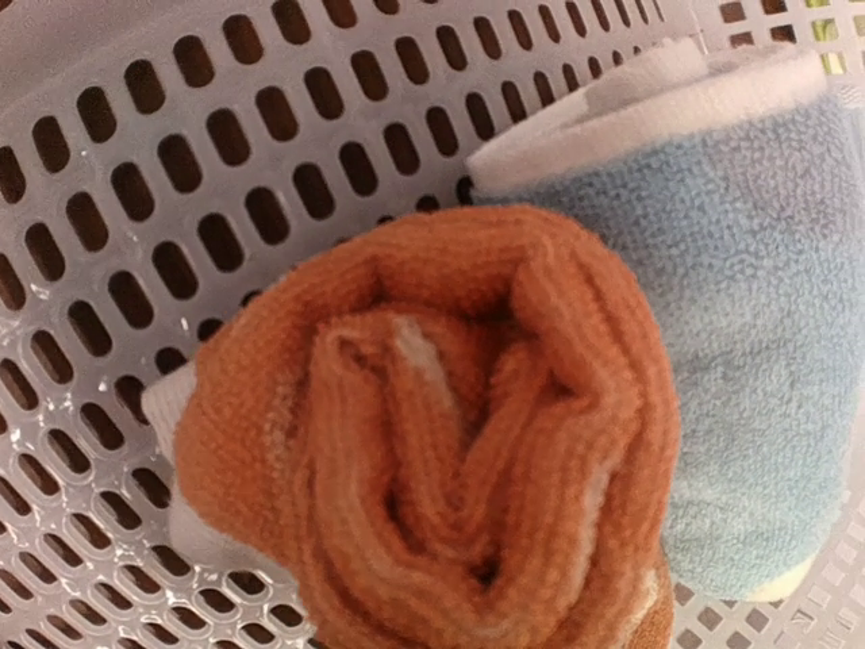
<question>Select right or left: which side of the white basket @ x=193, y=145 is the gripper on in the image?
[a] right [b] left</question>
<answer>a</answer>
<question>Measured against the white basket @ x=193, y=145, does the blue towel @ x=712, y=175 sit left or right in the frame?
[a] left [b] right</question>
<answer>b</answer>
